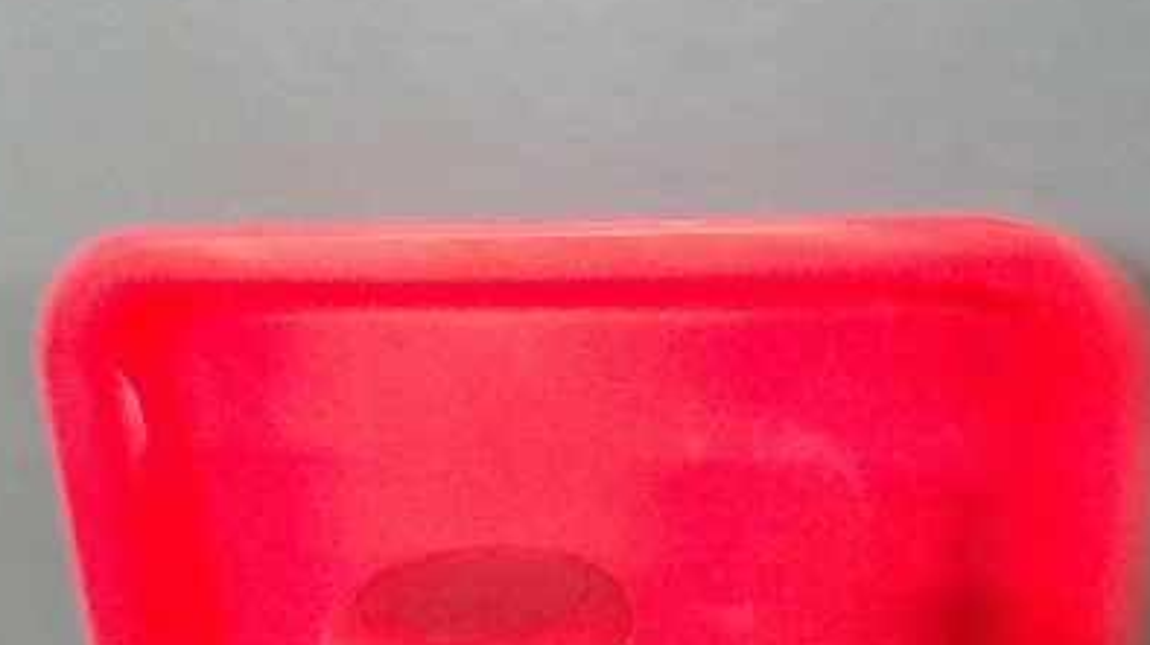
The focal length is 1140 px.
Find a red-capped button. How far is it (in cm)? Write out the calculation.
Position in the image: (459, 634)
Edge pixels: (325, 634), (628, 634)
Size in the image = 628 − 325 = 303 px
True size ≈ 3.8 cm
Distance from the camera = focal length × true size ÷ size in the image = 1140 × 3.8 ÷ 303 = 14.3 cm
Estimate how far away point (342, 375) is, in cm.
30.4
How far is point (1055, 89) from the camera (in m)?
0.246
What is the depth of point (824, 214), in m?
0.264
